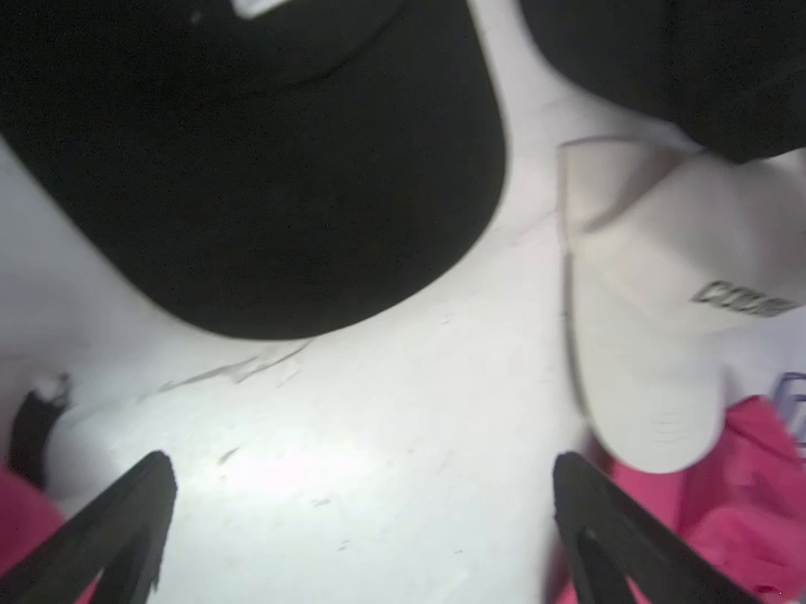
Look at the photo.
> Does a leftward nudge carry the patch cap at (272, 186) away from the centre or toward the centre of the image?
away from the centre
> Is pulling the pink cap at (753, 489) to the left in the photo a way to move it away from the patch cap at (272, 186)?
no
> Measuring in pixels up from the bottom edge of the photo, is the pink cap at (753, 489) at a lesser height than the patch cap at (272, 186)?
yes
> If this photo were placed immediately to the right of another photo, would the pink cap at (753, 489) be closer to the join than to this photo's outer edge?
no
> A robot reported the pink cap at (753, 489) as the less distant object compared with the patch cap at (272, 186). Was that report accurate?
no
